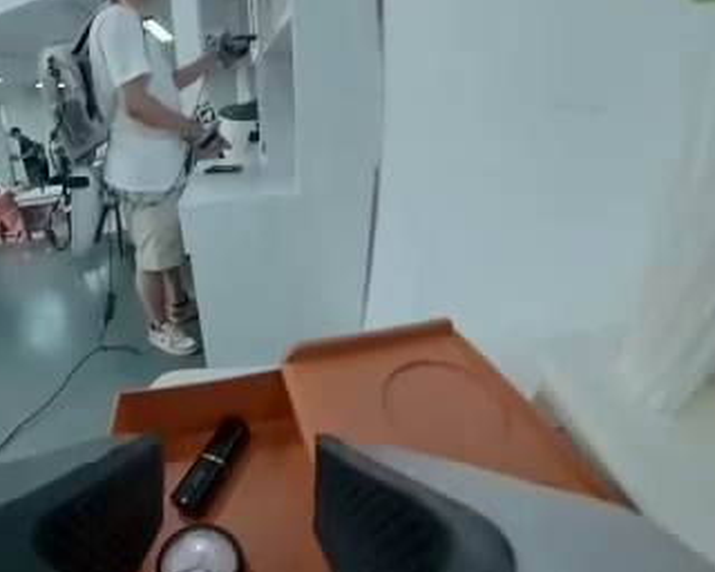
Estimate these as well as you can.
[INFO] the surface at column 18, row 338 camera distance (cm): 118
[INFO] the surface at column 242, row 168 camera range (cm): 130
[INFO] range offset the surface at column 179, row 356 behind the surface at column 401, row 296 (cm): 39
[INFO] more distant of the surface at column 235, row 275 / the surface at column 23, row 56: surface at column 23, row 56
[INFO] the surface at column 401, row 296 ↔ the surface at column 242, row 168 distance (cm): 85
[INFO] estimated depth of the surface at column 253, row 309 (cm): 108
